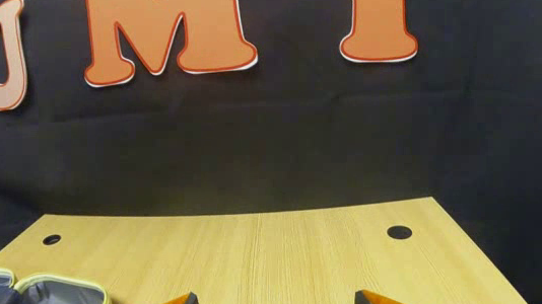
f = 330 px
What's the camera depth reading for the point at (195, 71) in cm? Leave out the unit. Answer: 60.2
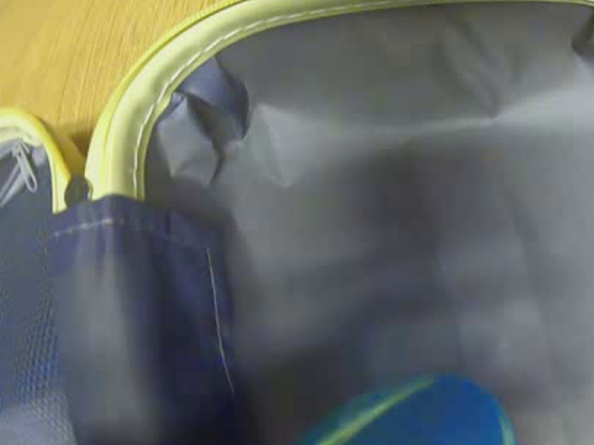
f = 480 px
What's the camera depth reading for the point at (231, 270) in cm? Leave out the unit. Answer: 18.8
